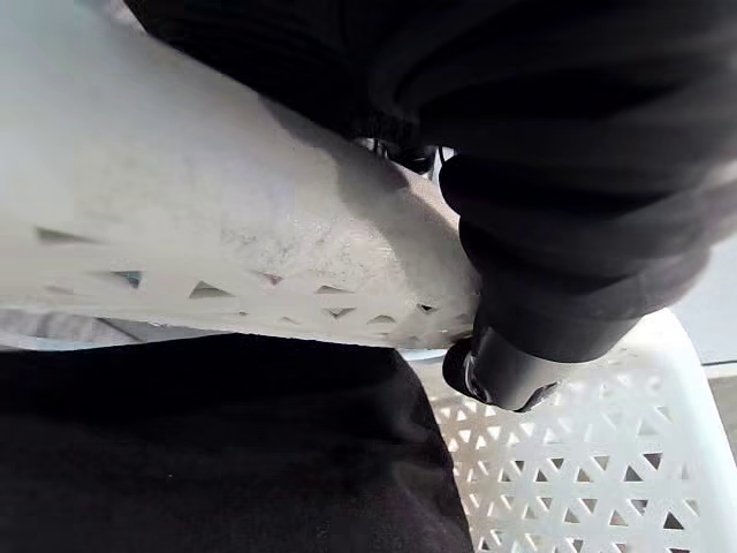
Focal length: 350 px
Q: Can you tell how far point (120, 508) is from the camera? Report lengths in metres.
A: 0.085 m.
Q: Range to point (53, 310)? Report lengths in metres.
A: It's about 0.065 m away.
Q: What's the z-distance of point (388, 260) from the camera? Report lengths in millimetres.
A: 69 mm or so.
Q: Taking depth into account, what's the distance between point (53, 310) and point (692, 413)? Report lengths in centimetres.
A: Straight line: 18.2 cm.
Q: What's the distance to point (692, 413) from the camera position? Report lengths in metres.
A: Close to 0.120 m.
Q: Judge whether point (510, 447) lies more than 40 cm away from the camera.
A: No
